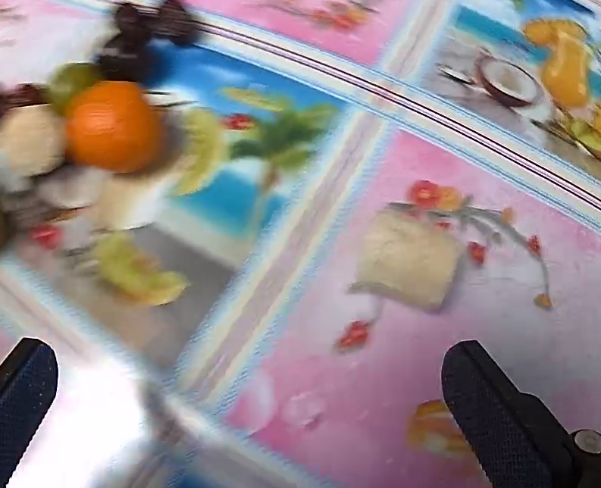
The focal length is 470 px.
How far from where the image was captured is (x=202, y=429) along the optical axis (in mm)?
138

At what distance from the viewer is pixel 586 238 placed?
16.3 centimetres

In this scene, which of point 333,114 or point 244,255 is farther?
point 333,114

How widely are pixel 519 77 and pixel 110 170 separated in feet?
0.608

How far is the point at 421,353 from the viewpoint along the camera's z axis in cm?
14.8

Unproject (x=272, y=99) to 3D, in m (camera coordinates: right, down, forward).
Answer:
(-0.011, -0.060, 0.187)

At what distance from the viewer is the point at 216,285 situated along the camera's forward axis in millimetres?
157

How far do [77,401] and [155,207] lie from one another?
0.077 meters

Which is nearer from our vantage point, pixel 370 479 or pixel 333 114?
pixel 370 479

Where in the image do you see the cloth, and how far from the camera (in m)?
(386,7), 0.210 m

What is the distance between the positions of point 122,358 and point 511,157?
16.7 cm

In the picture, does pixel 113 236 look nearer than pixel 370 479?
No

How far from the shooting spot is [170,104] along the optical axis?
187mm

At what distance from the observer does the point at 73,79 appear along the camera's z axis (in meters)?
0.170

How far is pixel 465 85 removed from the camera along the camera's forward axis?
0.625 ft

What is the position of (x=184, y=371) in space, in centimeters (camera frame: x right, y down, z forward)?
(-3.7, 4.2, 14.5)

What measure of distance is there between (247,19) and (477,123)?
4.67 inches

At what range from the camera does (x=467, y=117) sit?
0.184m
